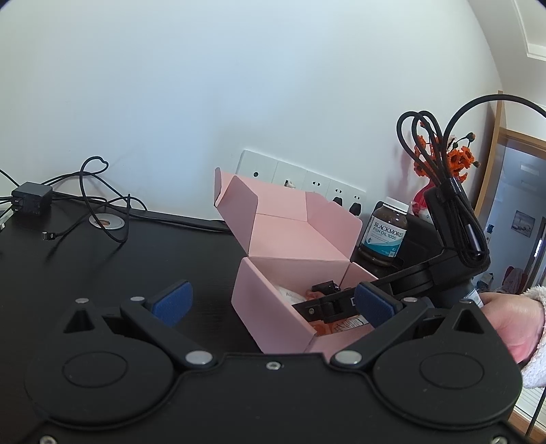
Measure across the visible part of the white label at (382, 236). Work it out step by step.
Actual span ≈ 7.4 cm
Opposite edges: (376, 252), (389, 223)
Span in the image = √((389 − 376)² + (252 − 223)²) = 32 px
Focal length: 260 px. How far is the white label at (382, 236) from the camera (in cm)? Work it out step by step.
Depth = focal length × actual span ÷ span in the image = 260 × 7.4 ÷ 32 = 60.1 cm
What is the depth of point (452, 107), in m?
0.880
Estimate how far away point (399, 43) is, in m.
0.609
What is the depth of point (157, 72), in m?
0.368
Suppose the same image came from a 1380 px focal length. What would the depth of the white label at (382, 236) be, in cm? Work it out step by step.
Depth = focal length × actual span ÷ span in the image = 1380 × 7.4 ÷ 32 = 319.1 cm
